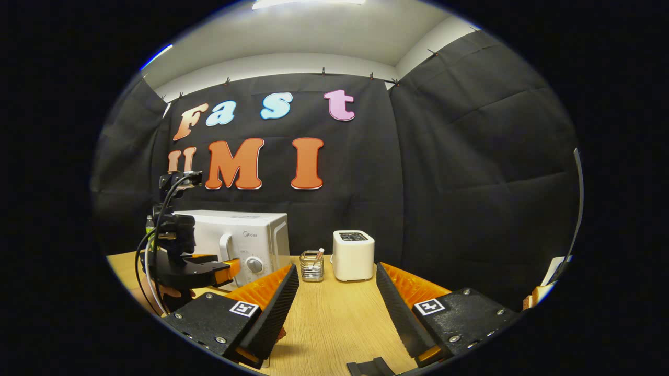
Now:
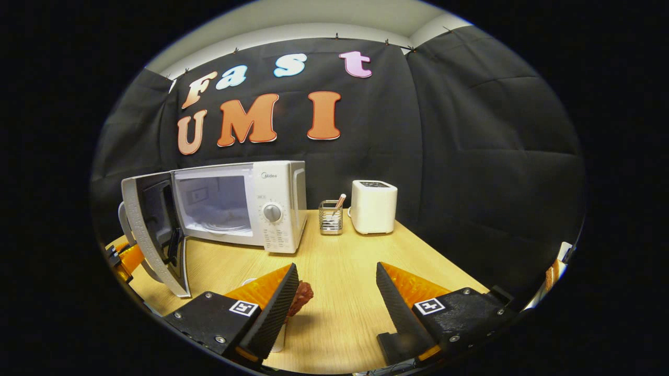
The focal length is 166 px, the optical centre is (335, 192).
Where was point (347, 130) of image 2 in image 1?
[330, 179]
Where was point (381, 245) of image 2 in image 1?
[359, 291]
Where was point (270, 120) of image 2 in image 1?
[255, 167]
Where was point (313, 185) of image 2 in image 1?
[297, 233]
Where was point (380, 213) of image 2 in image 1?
[358, 263]
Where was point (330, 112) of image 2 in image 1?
[313, 160]
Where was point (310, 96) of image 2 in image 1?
[294, 143]
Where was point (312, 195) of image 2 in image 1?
[296, 243]
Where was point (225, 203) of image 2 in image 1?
hidden
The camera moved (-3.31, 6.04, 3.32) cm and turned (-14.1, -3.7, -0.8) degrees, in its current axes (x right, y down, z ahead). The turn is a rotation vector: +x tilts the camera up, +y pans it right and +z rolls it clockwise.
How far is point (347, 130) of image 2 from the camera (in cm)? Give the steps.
Match in image 1: (330, 179)
Lens distortion: too large to triangulate
Estimated depth: about 75.5 cm
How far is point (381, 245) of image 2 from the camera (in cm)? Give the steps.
Match in image 1: (359, 291)
Lens distortion: too large to triangulate
Estimated depth: about 42.2 cm
